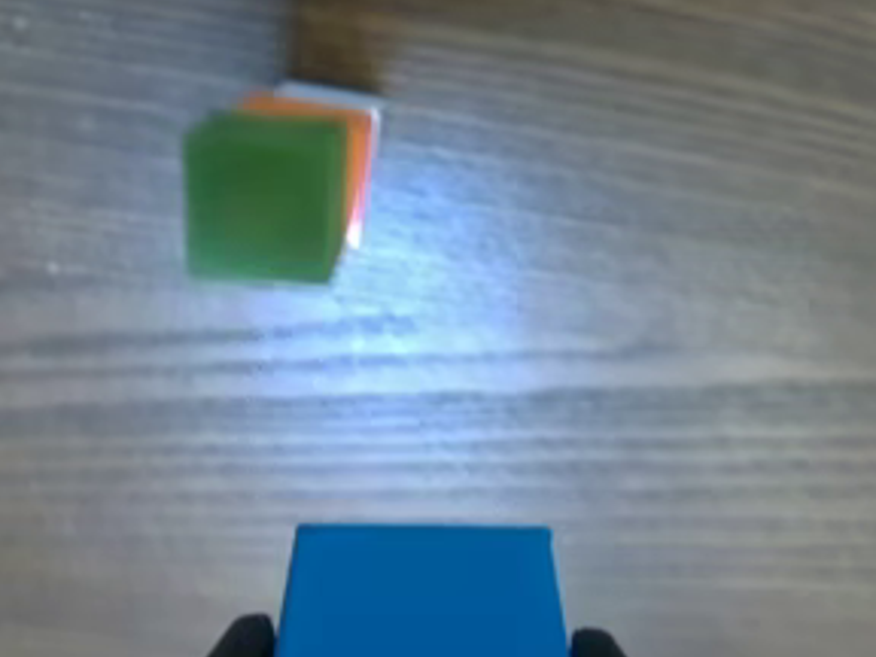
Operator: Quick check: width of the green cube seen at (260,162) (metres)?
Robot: Approximately 0.027 m.
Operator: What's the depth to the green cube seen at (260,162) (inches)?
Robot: The green cube seen at (260,162) sits about 6.6 in away.
